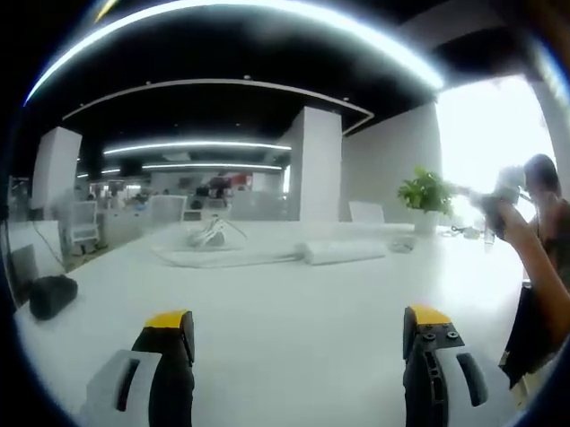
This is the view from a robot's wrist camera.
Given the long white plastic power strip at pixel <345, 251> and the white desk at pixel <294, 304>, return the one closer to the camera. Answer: the white desk
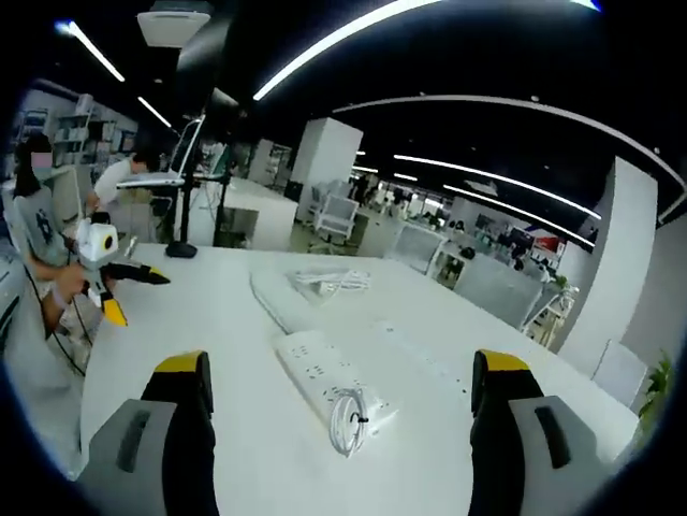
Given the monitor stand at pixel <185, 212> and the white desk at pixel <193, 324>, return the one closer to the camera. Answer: the white desk
